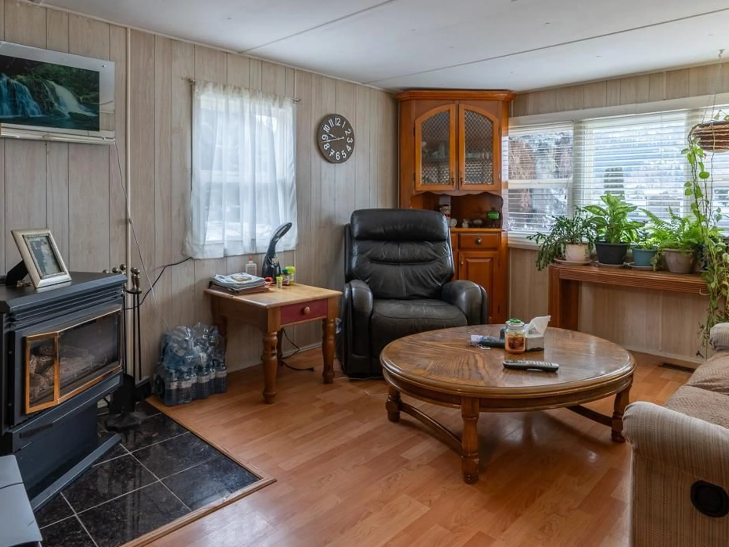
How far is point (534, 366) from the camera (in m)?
2.25
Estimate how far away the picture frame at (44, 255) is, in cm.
213.3
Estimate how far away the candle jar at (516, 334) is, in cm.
248.8
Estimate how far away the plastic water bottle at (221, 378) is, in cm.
305.9
